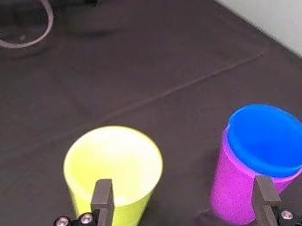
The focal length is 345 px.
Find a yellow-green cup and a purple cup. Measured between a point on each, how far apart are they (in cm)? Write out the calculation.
Yellow-green cup: at (112, 170), depth ≈ 26.5 cm
Purple cup: at (236, 189), depth ≈ 26.4 cm
Difference across the image ≈ 9.7 cm
Depth difference = 26.5 - 26.4 = 0.1 cm
Total distance = √(difference across the image² + depth difference²) = √(9.7² + 0.1²) = 9.7 cm
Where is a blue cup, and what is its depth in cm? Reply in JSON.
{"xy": [271, 141], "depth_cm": 29.5}
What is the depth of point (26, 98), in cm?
37.8
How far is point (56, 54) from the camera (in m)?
0.446
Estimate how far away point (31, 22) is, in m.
0.493
